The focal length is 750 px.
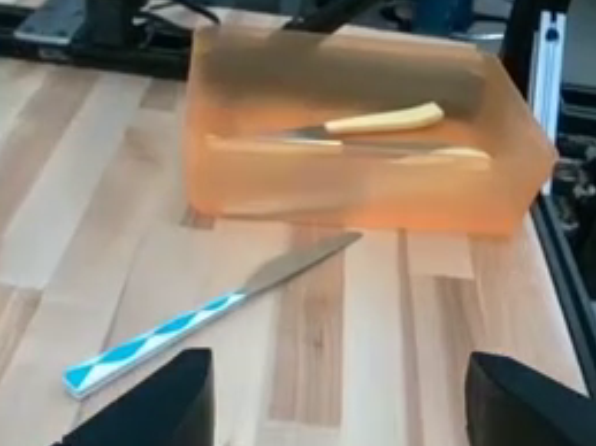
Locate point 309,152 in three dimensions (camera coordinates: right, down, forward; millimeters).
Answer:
(7, -45, 486)

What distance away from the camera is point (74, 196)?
515 millimetres

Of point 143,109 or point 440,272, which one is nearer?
point 440,272

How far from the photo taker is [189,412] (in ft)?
0.273

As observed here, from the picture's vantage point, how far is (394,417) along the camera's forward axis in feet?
1.291

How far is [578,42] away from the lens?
3.267 m

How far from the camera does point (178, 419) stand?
3.12 inches

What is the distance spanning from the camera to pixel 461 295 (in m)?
0.483

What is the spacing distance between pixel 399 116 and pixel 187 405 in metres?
0.577

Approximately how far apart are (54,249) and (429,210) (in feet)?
0.830

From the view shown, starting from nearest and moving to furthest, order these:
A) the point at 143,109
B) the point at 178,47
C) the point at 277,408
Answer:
the point at 277,408, the point at 143,109, the point at 178,47

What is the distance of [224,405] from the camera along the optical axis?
0.384 meters

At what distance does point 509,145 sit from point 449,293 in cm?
13.7

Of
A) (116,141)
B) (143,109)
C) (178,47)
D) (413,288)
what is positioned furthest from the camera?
(178,47)

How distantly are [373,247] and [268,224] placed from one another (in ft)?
0.244

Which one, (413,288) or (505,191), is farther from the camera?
(505,191)

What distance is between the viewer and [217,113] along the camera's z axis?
628 millimetres

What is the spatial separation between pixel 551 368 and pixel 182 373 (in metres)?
0.387

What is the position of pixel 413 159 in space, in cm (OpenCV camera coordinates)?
(7.6, -4.1, 49.9)

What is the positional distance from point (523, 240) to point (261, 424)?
259mm

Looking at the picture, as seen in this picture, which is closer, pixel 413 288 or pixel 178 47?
pixel 413 288

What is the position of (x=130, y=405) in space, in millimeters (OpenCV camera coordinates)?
(-19, 21, 83)

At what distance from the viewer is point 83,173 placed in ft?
1.764
